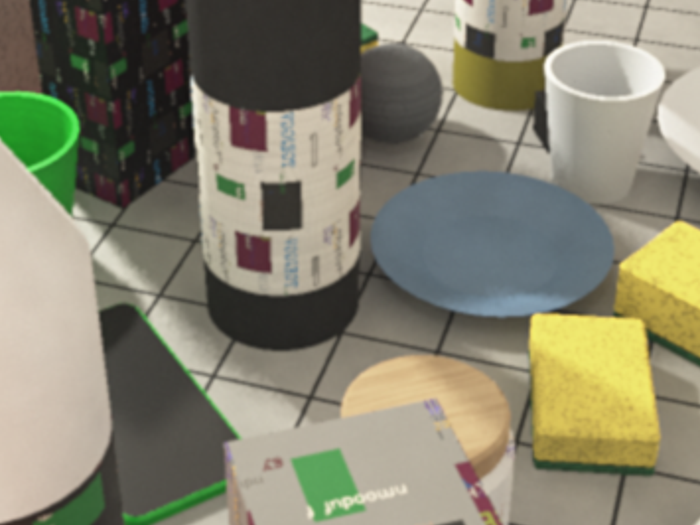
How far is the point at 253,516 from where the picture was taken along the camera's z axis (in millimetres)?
436

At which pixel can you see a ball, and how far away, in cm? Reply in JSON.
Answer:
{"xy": [399, 93], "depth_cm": 92.4}

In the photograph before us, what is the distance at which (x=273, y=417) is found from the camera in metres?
0.761

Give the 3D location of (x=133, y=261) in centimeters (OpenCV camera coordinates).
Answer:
(-13.0, -0.1, 86.7)

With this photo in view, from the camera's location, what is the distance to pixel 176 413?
0.751 metres

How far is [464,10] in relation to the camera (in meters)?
0.978

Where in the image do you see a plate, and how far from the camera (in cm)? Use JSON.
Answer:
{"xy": [491, 243], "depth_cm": 87.5}

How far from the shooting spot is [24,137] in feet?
2.837

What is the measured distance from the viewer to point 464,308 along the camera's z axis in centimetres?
80.8

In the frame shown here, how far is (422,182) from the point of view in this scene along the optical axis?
35.65 inches

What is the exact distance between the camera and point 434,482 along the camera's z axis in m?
0.447
